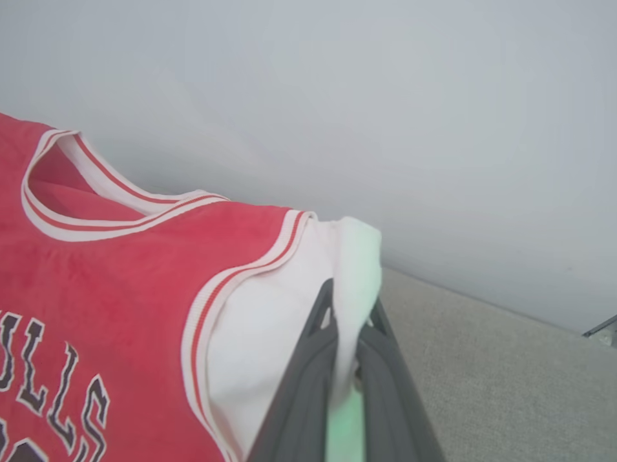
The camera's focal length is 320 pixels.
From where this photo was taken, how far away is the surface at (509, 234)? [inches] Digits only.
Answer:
15.0
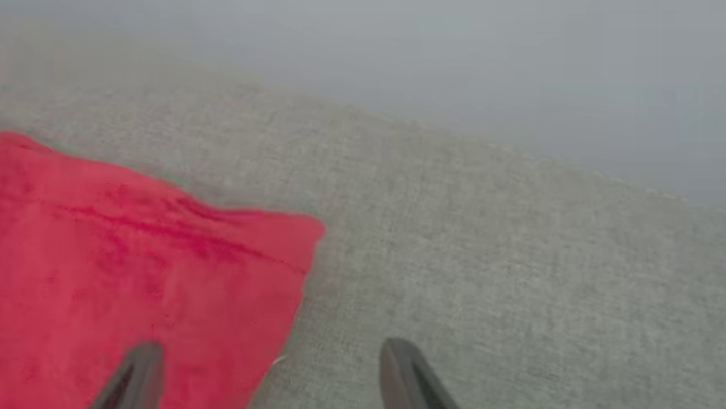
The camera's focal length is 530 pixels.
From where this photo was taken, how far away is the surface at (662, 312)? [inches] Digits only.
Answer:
7.9
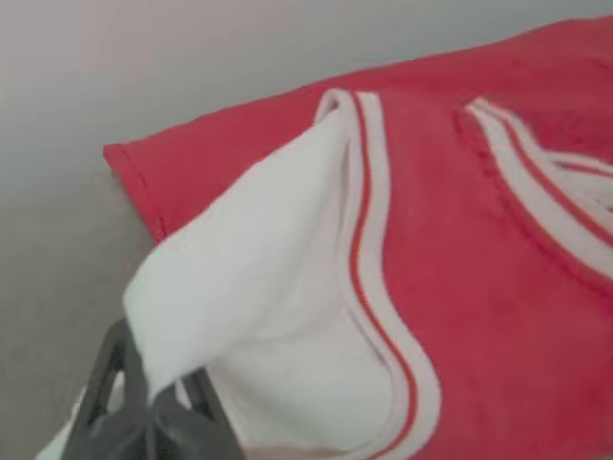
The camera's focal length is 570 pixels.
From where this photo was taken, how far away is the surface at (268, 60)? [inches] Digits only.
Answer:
15.4
